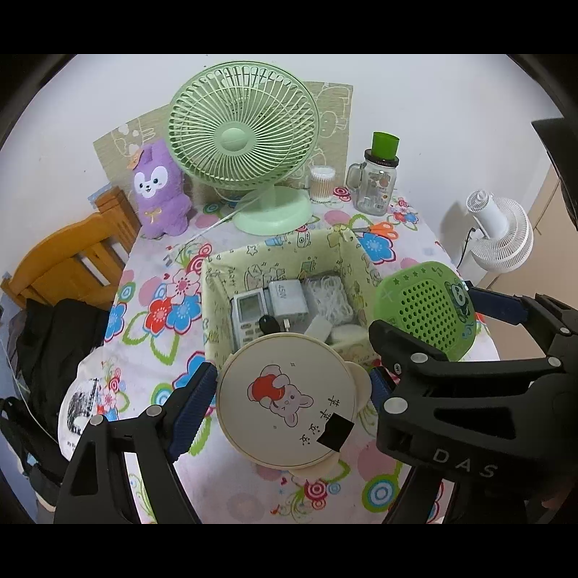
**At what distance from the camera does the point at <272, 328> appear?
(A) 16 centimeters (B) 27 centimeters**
(B)

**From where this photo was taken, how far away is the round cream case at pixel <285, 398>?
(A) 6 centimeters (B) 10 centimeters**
(B)

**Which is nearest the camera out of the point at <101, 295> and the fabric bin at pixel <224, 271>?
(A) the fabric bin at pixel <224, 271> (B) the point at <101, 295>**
(A)

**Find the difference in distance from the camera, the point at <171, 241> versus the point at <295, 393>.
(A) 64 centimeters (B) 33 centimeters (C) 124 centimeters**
(B)

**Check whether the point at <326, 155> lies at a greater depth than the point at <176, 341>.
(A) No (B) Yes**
(B)

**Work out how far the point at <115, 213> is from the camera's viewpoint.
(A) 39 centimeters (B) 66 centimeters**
(A)

